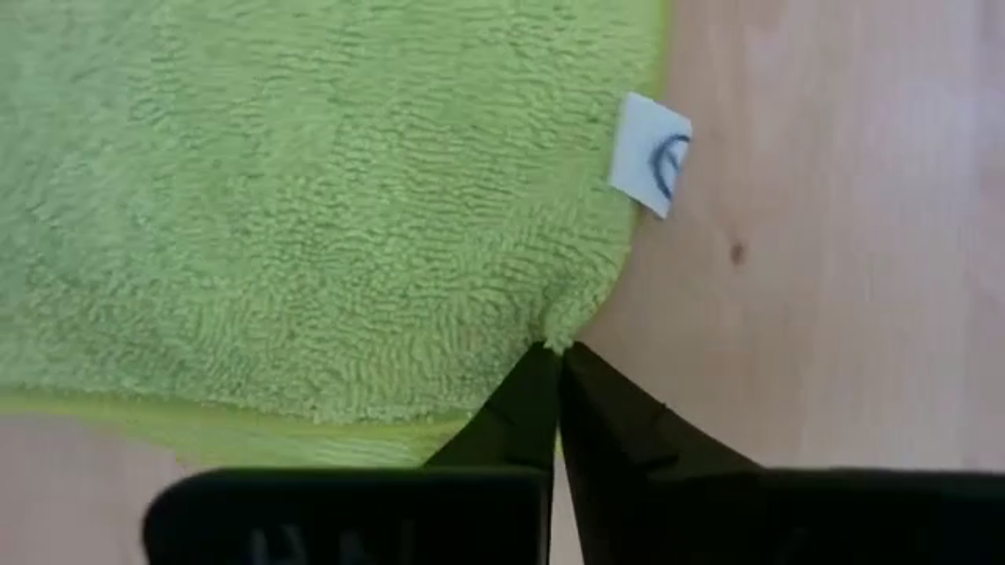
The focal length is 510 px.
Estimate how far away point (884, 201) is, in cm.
9.4
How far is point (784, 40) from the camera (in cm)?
9.1
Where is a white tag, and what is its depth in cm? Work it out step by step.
Position in the image: (650, 153)
Edges: (632, 199), (661, 104)
Span in pixels = √((661 − 632)² + (199 − 104)²) = 99 px
Physical span ≈ 1.8 cm
Distance = focal length × physical span / span in pixels = 510 × 1.8 / 99 = 9.3 cm
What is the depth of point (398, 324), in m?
0.103
